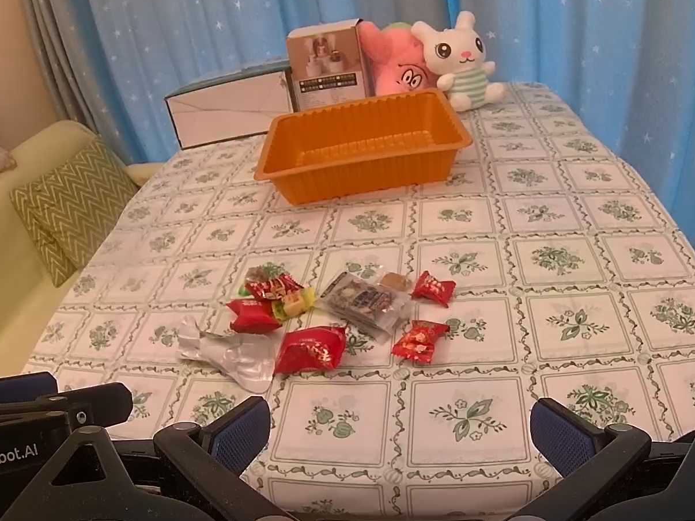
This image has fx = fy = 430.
The red candy seen at [316, 349] has a width of 3.5 cm.
The straight-line distance between the orange tray seen at [370, 130] and the red candy seen at [316, 349] is 44.7 cm.
